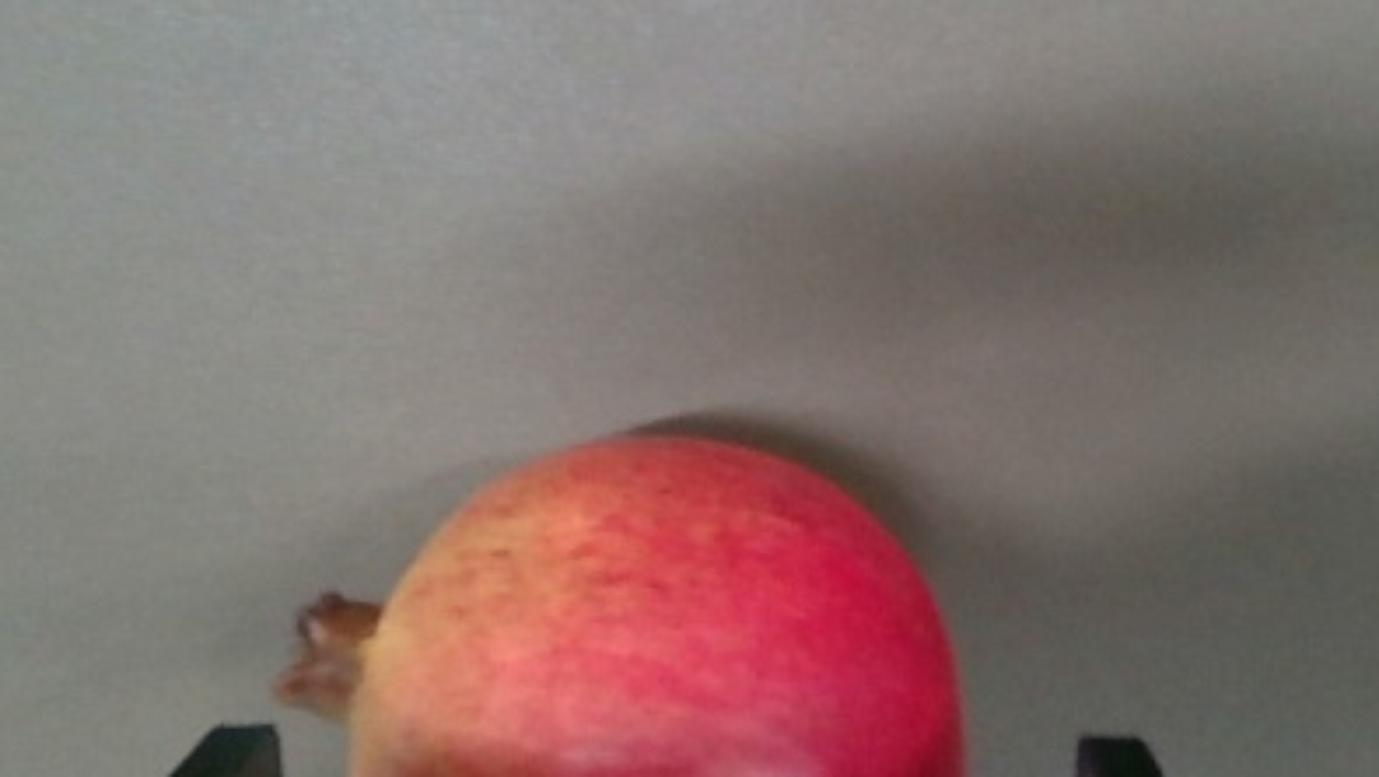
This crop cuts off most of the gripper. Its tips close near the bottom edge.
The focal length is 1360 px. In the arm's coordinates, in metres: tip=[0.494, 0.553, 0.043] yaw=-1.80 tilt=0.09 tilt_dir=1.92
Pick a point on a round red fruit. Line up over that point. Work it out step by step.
Round red fruit: pixel (666, 761)
Going straight down, the gripper lands at: (689, 767)
Gap right in the image: about 0.000 m
Gap up in the image: about 0.011 m
Image right, in the arm's axes = (cos(yaw), sin(yaw)) = (cos(-1.80), sin(-1.80)) = (-0.227, -0.974)
Image up, in the arm's axes = (-sin(yaw), cos(yaw)) = (0.974, -0.227)
Move = gap right * image right + gap up * image up = 0.000 * (-0.227, -0.974) + 0.011 * (0.974, -0.227) = (0.011, -0.002) m
Target = tip + move = (0.494, 0.553) + (0.011, -0.002) = (0.505, 0.551) m
Distance to move = sqrt(0.011^2 + (-0.002)^2) = 0.011 m
Lined up before the move (within 0.02 m)? 0.011 < 0.02, so yes
